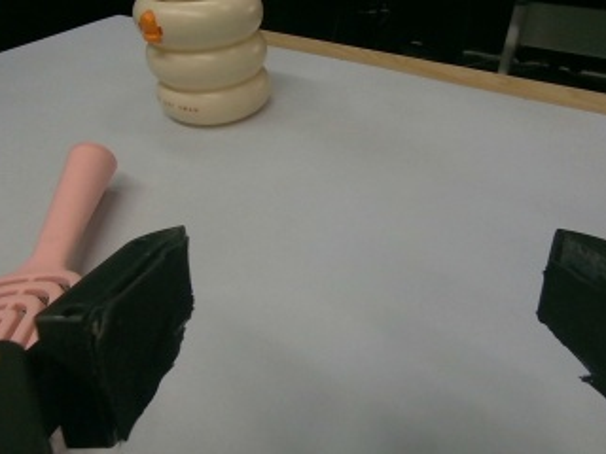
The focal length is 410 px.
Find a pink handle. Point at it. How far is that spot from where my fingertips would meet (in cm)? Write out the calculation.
Where the fingertips would meet: pixel (355, 250), depth: about 11.2 cm
Pink handle: pixel (91, 165), depth: about 26.2 cm
Ahead = object depth - fingertip depth = 26.2 - 11.2 = 15.0 cm
Right of the fingertips: about -15.7 cm
Down from the fingertips: about -4.6 cm
Straight-line distance = sqrt(ahead^2 + right^2 + down^2) = sqrt(15.0^2 + (-15.7)^2 + (-4.6)^2) = 22.2 cm
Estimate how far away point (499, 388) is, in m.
0.180
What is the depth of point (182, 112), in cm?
34.9
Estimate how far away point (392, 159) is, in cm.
31.6
